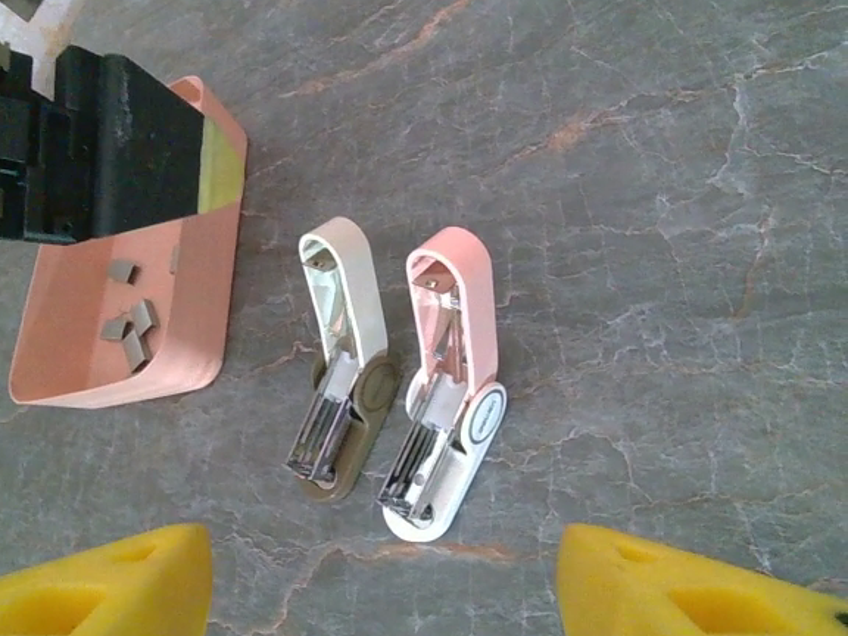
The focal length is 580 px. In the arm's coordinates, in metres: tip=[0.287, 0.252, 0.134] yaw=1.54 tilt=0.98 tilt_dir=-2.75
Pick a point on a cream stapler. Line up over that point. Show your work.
Cream stapler: pixel (342, 362)
Spot straight below the gripper: (575, 566)
Gap right in the image: about -0.075 m
Gap up in the image: about 0.077 m
Image right, in the arm's axes = (cos(yaw), sin(yaw)) = (cos(1.54), sin(1.54)) = (0.031, 1.000)
Image up, in the arm's axes = (-sin(yaw), cos(yaw)) = (-1.000, 0.031)
Move = gap right * image right + gap up * image up = -0.075 * (0.031, 1.000) + 0.077 * (-1.000, 0.031) = (-0.079, -0.073) m
Goal = tip + move = (0.287, 0.252) + (-0.079, -0.073) = (0.208, 0.179) m
Distance to move = sqrt((-0.079)^2 + (-0.073)^2) = 0.108 m
Already lined up (within 0.02 m)? 0.108 >= 0.02, so no
